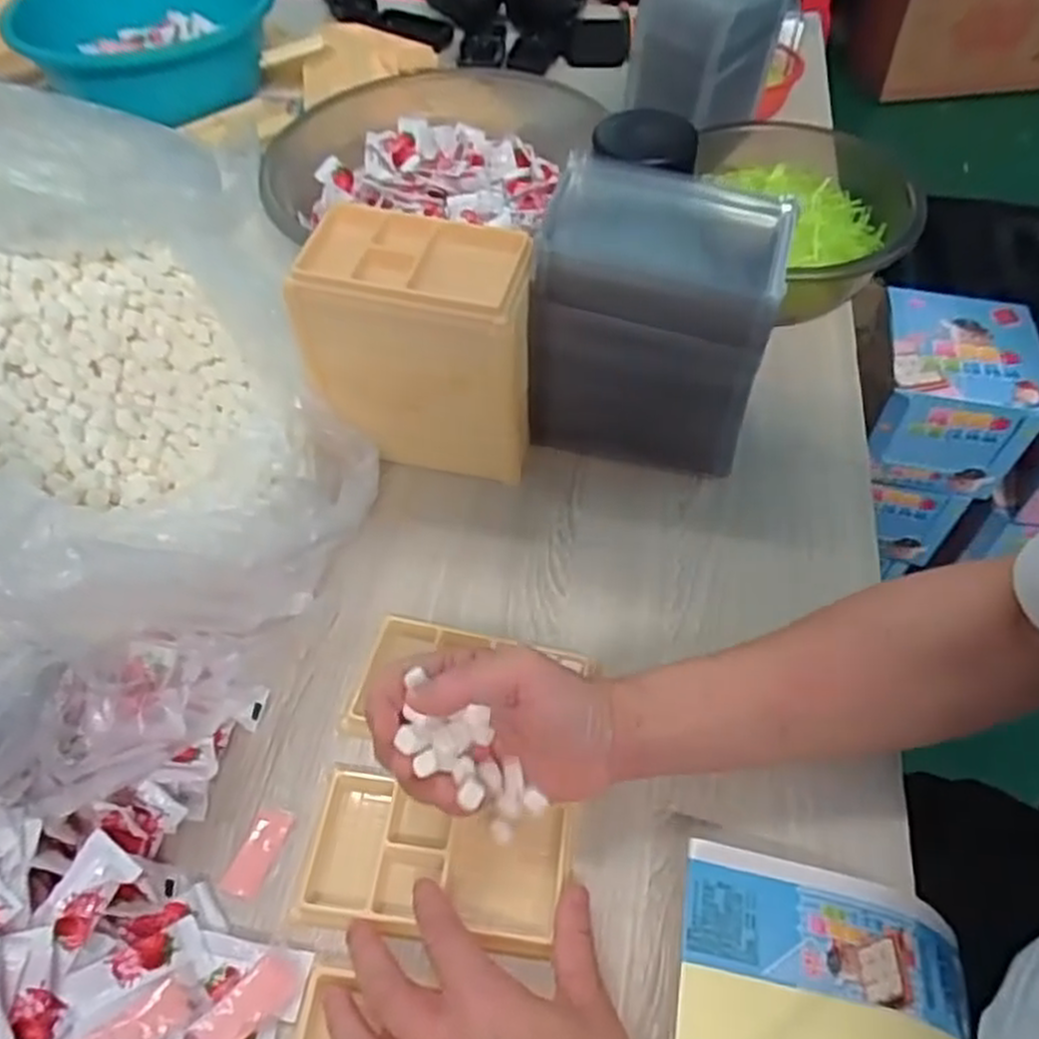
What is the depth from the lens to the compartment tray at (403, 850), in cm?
40.1
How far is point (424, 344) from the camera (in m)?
0.47
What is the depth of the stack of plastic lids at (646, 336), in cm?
50.9
